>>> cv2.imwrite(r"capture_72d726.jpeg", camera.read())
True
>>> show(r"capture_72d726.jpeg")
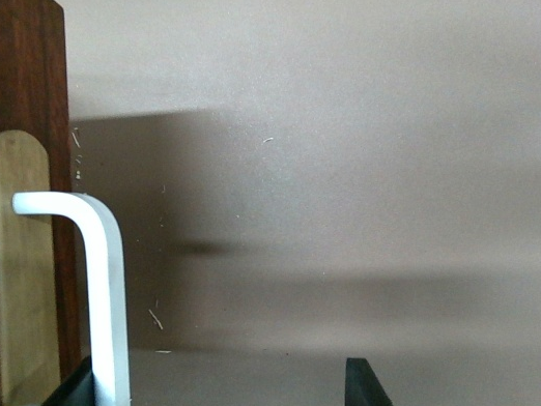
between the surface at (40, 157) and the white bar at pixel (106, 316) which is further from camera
The surface at (40, 157)

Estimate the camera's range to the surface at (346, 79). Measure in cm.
~26.5 centimetres

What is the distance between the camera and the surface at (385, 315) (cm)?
~26.6 centimetres

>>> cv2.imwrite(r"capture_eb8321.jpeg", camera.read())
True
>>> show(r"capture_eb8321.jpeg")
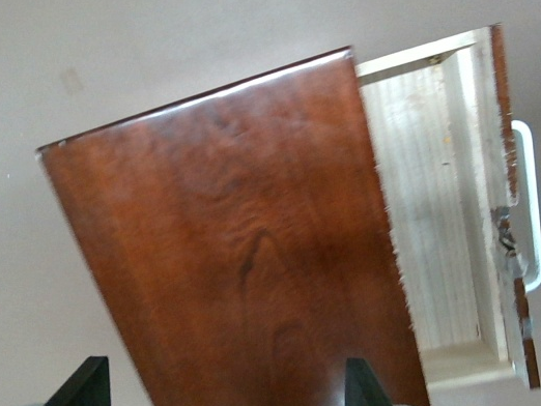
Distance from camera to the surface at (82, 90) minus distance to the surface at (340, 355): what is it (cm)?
~15.4 centimetres

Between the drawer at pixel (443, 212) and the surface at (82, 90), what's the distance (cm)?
~45.0 centimetres

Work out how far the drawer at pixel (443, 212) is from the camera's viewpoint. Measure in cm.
~40.2 centimetres

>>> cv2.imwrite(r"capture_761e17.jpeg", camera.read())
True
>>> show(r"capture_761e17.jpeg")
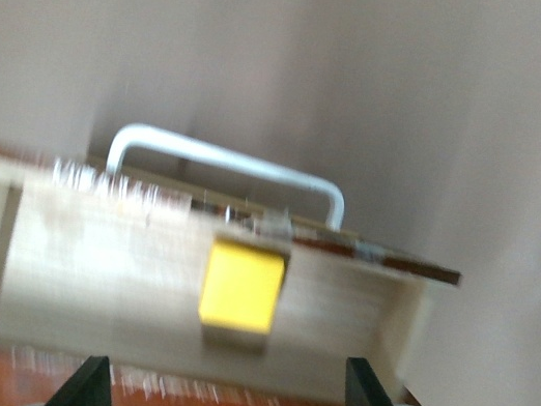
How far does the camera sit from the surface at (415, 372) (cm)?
~47.7 centimetres

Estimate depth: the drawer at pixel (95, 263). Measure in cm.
~29.7 centimetres

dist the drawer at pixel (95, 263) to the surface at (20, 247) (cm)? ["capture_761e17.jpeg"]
~5.5 centimetres

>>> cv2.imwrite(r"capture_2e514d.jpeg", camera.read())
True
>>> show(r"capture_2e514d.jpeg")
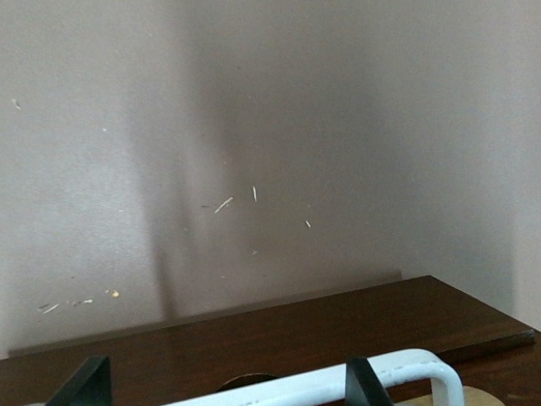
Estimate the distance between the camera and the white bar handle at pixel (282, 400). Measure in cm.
~15.1 centimetres

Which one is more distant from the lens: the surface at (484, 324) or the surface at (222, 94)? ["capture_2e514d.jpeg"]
The surface at (222, 94)

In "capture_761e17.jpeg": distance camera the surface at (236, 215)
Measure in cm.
~25.5 centimetres

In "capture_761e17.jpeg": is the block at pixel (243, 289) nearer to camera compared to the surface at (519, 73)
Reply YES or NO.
YES

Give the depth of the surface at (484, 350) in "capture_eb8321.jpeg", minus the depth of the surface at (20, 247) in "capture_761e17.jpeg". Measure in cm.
13.1 centimetres

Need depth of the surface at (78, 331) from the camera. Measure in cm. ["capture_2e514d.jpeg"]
~27.9 centimetres

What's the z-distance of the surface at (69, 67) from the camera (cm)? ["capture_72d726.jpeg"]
~28.3 centimetres

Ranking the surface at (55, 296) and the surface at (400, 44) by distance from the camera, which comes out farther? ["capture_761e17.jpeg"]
The surface at (400, 44)

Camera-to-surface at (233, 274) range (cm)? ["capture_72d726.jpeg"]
~27.6 centimetres

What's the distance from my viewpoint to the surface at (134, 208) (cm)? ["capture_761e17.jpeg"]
~29.8 centimetres

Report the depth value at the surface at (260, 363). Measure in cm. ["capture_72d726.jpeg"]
~27.6 centimetres

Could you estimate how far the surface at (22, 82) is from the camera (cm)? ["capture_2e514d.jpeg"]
~25.3 centimetres

